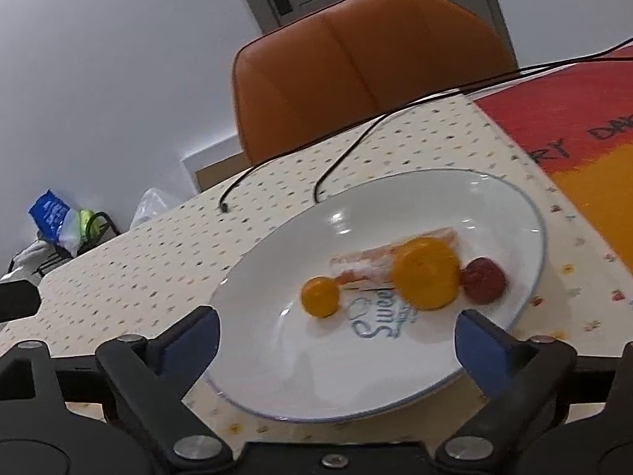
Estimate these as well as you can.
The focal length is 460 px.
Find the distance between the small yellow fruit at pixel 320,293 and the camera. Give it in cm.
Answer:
28.0 centimetres
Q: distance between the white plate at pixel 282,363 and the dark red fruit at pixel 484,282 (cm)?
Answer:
12.5 centimetres
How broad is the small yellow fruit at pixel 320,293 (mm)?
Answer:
24 millimetres
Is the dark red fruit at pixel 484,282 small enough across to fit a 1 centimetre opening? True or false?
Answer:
False
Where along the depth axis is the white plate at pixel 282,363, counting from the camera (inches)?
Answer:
10.3 inches
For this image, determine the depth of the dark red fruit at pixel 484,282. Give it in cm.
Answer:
22.8 centimetres
